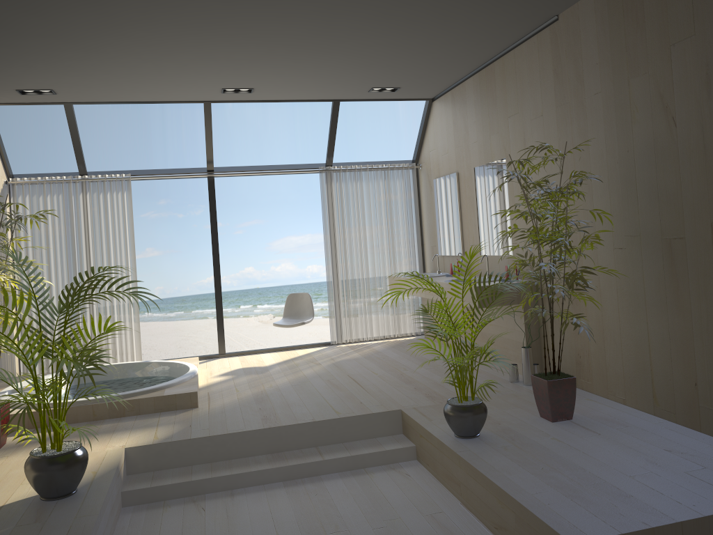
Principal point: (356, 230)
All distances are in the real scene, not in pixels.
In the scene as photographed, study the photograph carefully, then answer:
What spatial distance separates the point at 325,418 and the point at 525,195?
201cm

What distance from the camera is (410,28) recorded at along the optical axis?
15.1 ft

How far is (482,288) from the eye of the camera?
4.94m

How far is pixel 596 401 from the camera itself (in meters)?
4.19

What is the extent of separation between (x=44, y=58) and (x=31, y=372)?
106 inches

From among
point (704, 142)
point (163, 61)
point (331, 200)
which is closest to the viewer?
point (704, 142)

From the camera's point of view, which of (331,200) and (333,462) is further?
(331,200)

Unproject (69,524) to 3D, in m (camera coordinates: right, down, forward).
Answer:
(-1.31, 1.34, 2.81)

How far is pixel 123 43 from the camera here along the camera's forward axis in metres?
4.49

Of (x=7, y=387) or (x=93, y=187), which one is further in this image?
(x=93, y=187)

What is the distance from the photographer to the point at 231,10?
4.01m

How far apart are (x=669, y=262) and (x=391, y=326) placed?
4127 millimetres

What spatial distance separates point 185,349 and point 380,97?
11979 millimetres

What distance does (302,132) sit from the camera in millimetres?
17496

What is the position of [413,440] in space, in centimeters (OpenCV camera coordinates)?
(38, 140, 411)

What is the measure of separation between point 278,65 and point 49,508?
3.68 metres

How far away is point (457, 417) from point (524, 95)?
9.07 feet

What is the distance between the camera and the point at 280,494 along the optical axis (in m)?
3.65

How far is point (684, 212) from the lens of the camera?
347 centimetres

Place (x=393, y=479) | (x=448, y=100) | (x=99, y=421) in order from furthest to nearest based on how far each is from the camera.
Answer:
(x=448, y=100) → (x=99, y=421) → (x=393, y=479)

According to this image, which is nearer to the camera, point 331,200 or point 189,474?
point 189,474

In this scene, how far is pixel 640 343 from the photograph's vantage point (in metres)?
3.88

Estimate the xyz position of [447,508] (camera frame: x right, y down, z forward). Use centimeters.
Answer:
(49, 149, 331)
